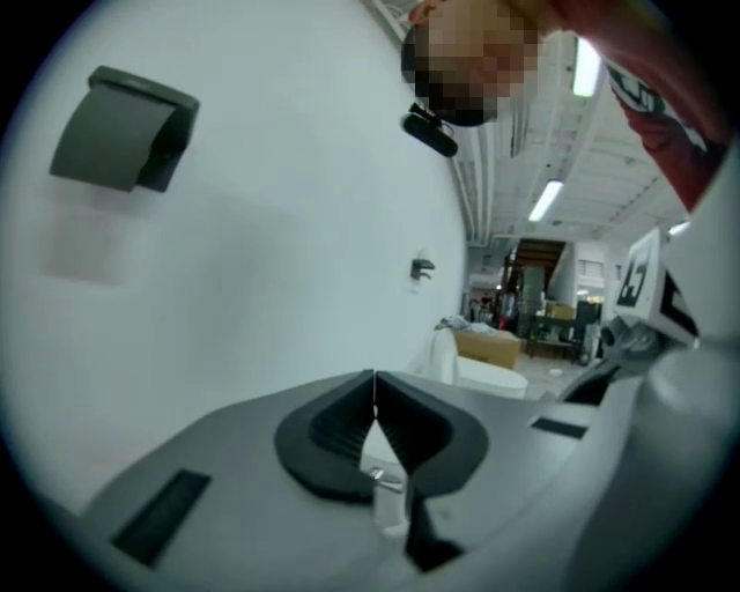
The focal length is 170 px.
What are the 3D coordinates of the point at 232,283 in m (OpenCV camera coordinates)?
(-0.244, -0.015, 0.262)

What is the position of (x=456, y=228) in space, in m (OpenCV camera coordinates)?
(1.206, -0.907, 2.251)

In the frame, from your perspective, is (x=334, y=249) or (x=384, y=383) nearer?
(x=384, y=383)

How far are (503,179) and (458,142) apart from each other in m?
1.315

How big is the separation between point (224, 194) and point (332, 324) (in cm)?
39.0

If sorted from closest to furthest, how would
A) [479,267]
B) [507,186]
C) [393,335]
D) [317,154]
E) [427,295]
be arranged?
[317,154], [393,335], [427,295], [507,186], [479,267]

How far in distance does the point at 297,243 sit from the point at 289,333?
203 mm

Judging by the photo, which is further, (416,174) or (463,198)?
(463,198)

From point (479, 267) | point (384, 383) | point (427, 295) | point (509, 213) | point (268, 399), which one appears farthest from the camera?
point (479, 267)

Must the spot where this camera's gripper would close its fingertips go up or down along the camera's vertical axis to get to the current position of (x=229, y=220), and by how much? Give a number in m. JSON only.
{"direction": "up", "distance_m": 0.176}

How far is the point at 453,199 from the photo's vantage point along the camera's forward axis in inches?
79.94

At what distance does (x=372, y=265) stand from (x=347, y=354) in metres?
0.321

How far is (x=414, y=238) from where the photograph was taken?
939mm

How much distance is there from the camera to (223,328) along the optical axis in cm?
25.2

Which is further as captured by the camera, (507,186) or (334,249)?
(507,186)

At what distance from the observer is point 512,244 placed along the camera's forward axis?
12.881 ft

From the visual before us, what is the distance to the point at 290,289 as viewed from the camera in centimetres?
36.3

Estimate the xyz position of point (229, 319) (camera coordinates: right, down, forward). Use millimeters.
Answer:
(-252, 49, 260)

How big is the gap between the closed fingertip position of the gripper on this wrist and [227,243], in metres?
0.315

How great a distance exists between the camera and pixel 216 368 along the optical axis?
23.9 cm

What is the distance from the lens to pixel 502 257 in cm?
465.2

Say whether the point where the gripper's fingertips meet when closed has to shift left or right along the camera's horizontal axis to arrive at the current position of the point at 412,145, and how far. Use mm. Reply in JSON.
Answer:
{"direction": "right", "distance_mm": 229}

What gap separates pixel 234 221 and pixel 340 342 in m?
0.415

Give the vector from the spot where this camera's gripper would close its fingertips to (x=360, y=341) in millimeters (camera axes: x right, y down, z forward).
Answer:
(-46, 123, 497)

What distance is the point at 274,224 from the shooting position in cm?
31.0

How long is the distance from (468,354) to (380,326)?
1.243m

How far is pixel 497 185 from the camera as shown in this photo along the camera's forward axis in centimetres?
223.5
